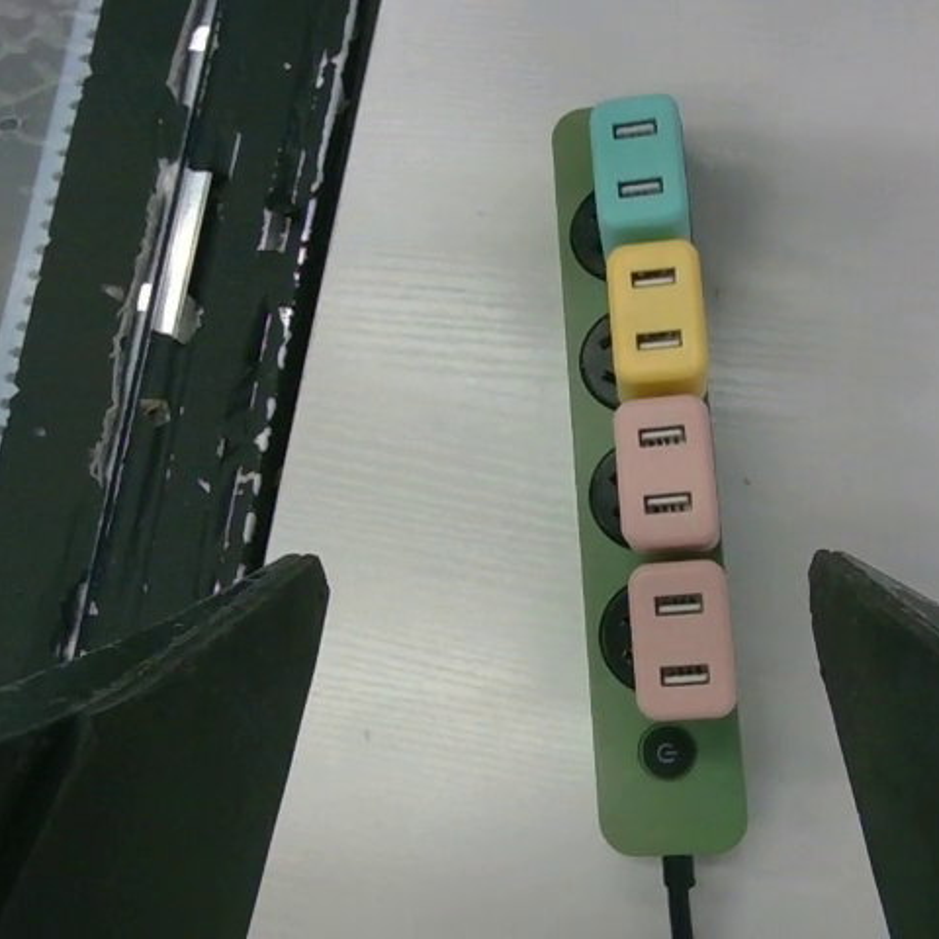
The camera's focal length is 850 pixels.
(1) If the green power strip were knocked straight sideways toward the farther of the photo's left and right edges, which edge would it head for, left or right? Answer in JSON.
Solution: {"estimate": "left"}
(2) Which way should the green power strip slide to get farther from the centre of the photo, right or left? Answer in JSON.
Solution: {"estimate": "right"}
